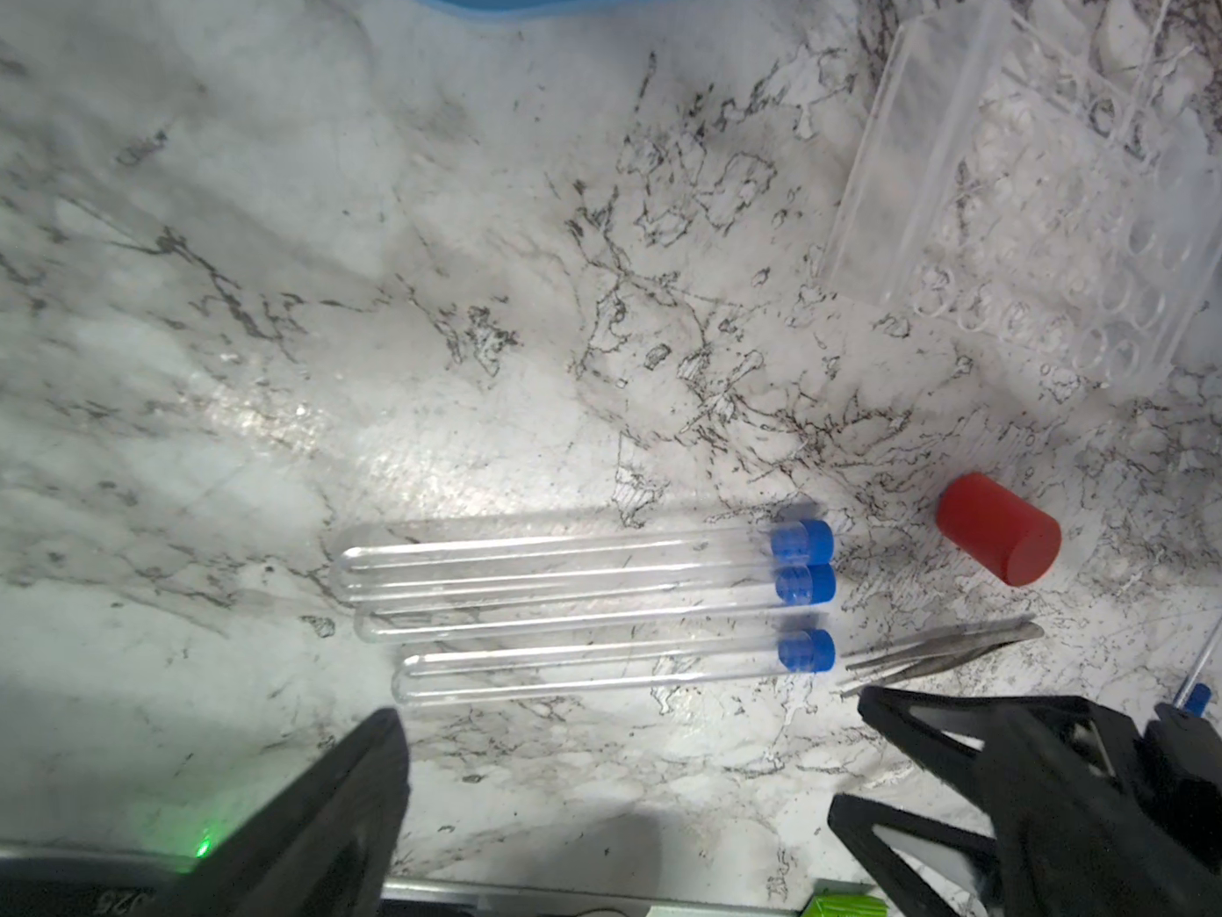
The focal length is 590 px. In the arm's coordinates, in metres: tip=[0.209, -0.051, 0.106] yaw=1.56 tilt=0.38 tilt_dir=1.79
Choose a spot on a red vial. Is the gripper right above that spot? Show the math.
Red vial: at (1002, 529)
Going straight down, the gripper lands at: (563, 463)
Gap right in the image ≈ 0.156 m
Gap up in the image ≈ -0.039 m
Image right, in the arm's axes = (cos(yaw), sin(yaw)) = (cos(1.56), sin(1.56)) = (0.011, 1.000)
Image up, in the arm's axes = (-sin(yaw), cos(yaw)) = (-1.000, 0.011)
Move = gap right * image right + gap up * image up = 0.156 * (0.011, 1.000) + (-0.039) * (-1.000, 0.011) = (0.041, 0.156) m
New position = tip + move = (0.209, -0.051) + (0.041, 0.156) = (0.250, 0.105) m
Distance to move = sqrt(0.041^2 + 0.156^2) = 0.161 m
Lined up (within 0.02 m)? 0.161 >= 0.02, so no
